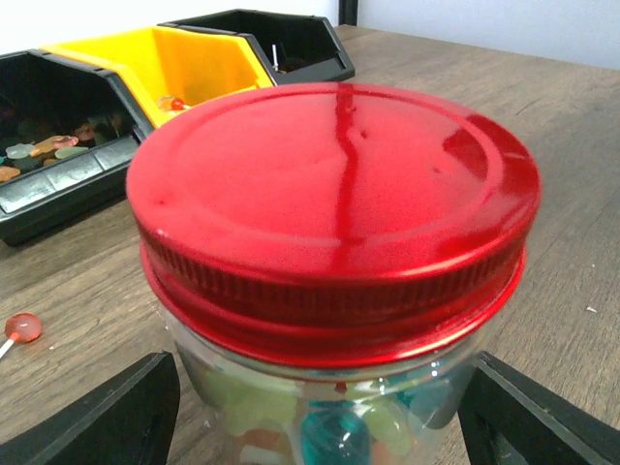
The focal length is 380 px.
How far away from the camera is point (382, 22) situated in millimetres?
765

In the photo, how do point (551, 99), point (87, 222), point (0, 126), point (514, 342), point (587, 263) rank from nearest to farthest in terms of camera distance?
point (514, 342) < point (587, 263) < point (87, 222) < point (0, 126) < point (551, 99)

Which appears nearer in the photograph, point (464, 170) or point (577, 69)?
point (464, 170)

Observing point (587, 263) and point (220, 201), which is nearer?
point (220, 201)

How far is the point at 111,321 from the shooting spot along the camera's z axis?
192 mm

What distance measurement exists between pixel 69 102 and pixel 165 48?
0.123 m

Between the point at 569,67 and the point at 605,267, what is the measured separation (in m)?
0.425

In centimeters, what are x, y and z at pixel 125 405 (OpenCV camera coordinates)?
(-3.7, 3.3, 7.3)

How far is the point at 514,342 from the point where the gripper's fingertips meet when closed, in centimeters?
12.5

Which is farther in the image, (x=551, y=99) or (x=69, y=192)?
(x=551, y=99)

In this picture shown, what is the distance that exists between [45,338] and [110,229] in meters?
0.088

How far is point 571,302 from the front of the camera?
19.4 cm

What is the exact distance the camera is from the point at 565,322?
7.27 inches

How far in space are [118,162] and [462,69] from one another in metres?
0.460

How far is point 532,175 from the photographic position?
0.054 m

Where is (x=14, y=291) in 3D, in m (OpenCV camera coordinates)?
(-0.168, 0.031, 0.210)

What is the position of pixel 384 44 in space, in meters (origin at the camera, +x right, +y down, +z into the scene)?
(0.118, -0.323, 0.635)

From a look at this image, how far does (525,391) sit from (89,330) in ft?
0.633

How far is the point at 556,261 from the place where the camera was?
0.218 metres

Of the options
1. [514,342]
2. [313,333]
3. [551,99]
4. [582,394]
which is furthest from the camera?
[551,99]

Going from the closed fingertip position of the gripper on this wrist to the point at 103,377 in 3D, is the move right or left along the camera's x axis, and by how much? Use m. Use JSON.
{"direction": "left", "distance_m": 0.095}

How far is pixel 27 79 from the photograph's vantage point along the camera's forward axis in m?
0.329

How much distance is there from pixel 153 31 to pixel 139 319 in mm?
337

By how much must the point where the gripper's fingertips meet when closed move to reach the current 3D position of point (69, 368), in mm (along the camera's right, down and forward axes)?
(-112, 26, 76)

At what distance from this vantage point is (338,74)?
40.2 cm

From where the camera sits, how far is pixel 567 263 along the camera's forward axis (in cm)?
21.6

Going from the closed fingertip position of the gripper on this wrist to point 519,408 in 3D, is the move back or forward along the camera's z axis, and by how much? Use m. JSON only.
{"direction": "back", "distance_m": 0.028}
